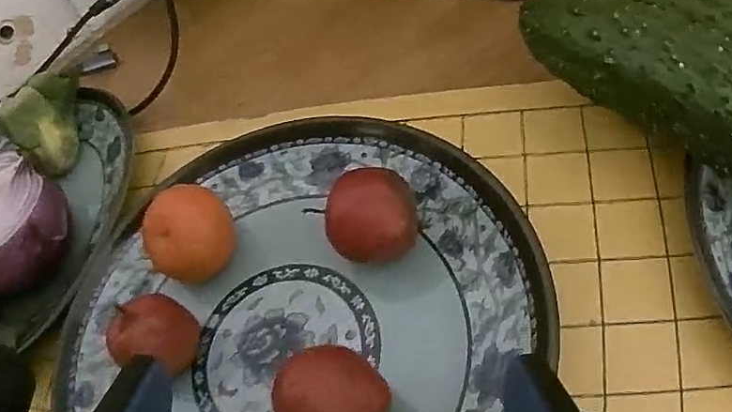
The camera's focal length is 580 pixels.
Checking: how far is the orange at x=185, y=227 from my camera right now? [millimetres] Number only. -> 194
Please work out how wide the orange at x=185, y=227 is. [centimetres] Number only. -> 3.6
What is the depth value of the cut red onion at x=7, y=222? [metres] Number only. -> 0.204
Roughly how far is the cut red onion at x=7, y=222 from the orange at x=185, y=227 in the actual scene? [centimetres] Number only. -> 8.1
